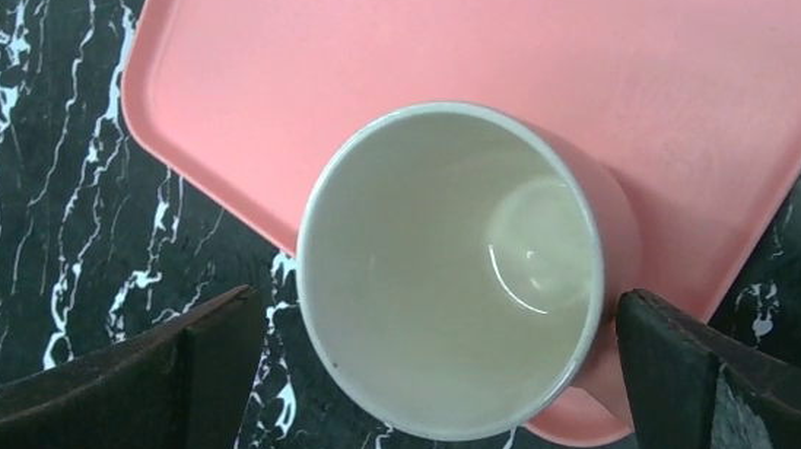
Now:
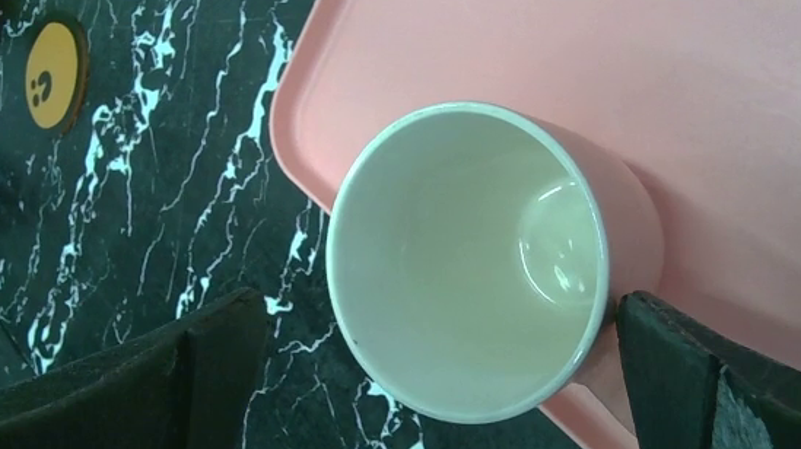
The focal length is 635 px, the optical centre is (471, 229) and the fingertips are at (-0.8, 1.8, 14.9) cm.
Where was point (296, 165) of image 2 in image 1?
[153, 138]
